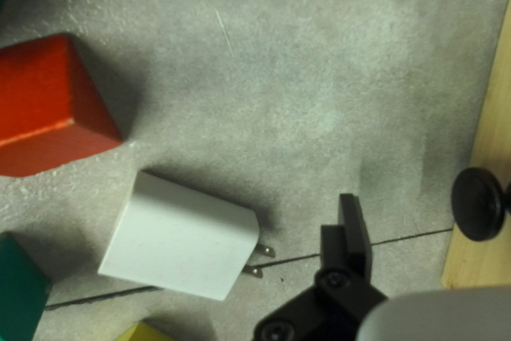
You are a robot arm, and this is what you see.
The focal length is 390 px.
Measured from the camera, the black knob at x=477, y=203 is 165 mm away.
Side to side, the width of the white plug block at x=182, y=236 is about 52 mm.
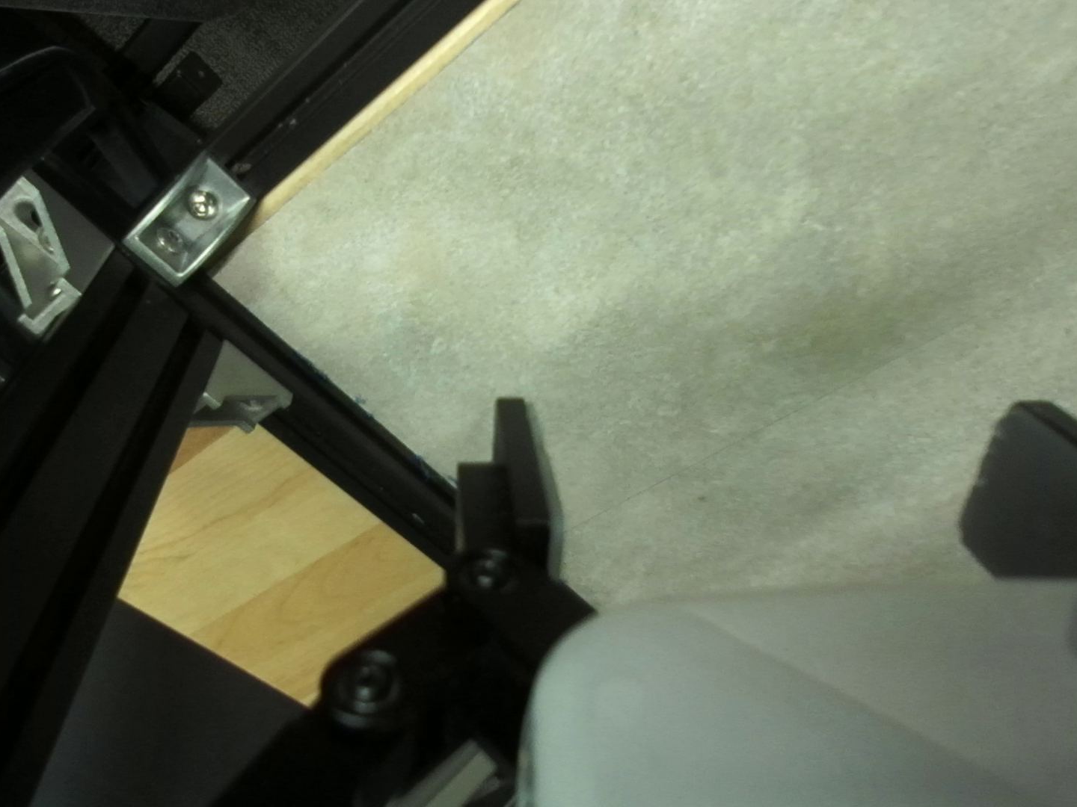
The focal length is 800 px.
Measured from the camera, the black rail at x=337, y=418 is 267 mm away.
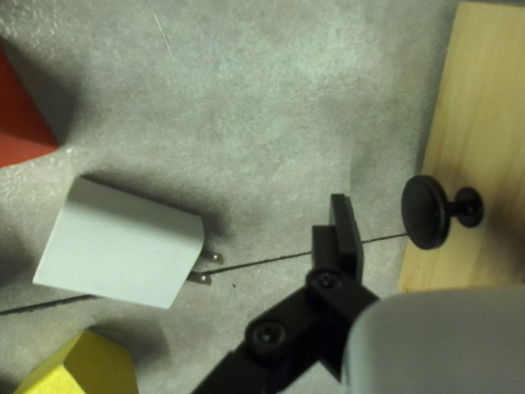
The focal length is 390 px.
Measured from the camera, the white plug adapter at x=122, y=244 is 146 mm away.
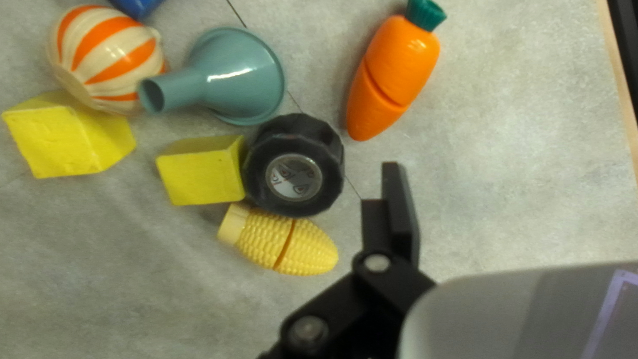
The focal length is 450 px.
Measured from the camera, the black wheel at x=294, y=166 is 245 mm away.
